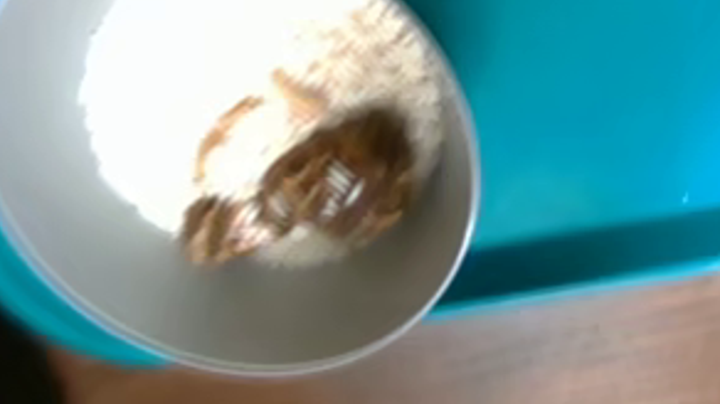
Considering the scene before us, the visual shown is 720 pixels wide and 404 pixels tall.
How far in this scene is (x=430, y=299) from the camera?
0.661 ft

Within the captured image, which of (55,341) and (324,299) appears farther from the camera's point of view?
(55,341)

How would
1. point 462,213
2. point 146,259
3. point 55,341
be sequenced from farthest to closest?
point 55,341
point 146,259
point 462,213

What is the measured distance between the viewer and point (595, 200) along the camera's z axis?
0.769 ft

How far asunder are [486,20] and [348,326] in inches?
3.56

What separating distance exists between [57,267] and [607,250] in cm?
15.0

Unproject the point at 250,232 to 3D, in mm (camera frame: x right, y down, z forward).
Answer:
(-29, 9, 228)

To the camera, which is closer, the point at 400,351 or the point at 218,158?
the point at 218,158

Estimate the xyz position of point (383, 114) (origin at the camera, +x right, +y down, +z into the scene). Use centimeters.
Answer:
(0.7, -2.3, 21.5)

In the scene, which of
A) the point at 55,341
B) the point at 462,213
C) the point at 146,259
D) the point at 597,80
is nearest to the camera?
the point at 462,213

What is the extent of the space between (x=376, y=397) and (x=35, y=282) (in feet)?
0.375

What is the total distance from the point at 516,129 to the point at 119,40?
0.353ft

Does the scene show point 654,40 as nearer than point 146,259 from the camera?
Yes

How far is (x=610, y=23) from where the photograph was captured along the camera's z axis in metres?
0.211

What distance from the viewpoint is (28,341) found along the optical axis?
29.3 centimetres

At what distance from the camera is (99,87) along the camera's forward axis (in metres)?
0.230

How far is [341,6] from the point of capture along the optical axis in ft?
0.687

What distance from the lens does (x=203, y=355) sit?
22.5 cm

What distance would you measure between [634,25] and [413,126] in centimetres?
6.6

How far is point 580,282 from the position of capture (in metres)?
0.231

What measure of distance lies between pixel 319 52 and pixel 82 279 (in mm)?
85

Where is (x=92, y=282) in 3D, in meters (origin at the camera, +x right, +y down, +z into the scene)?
(-0.068, 0.021, 0.227)

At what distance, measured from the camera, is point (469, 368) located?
27.4 centimetres
